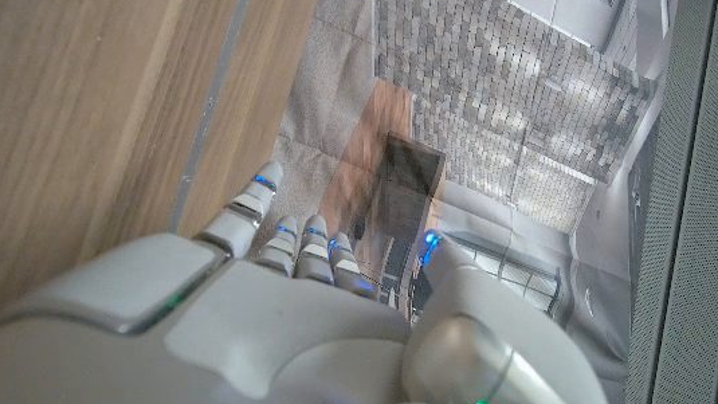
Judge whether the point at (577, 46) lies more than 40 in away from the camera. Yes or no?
No
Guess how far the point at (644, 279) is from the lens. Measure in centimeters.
127.3
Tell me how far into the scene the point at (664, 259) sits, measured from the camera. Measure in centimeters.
121.8
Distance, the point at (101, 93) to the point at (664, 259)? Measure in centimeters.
182.8
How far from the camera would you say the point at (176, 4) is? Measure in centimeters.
18.7
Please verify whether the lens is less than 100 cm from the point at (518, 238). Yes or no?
Yes
